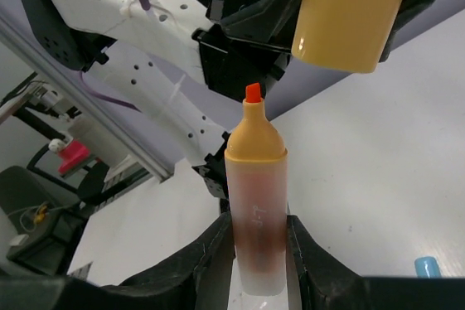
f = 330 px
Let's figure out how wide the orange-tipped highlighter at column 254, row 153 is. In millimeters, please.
23

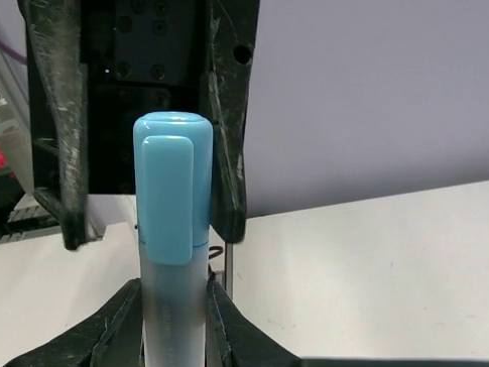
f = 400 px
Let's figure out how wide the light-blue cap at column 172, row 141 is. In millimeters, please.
23

